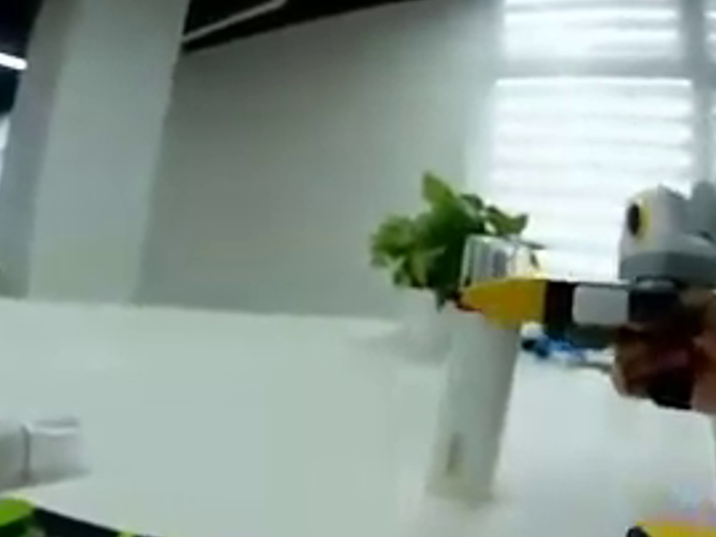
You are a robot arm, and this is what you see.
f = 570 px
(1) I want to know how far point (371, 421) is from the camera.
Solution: 21 in
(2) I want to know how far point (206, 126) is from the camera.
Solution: 151 in
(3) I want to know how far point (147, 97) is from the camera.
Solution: 114 in
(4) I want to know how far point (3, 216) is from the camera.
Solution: 104 in
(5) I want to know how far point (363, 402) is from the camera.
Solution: 24 in
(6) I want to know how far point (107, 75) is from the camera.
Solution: 105 in
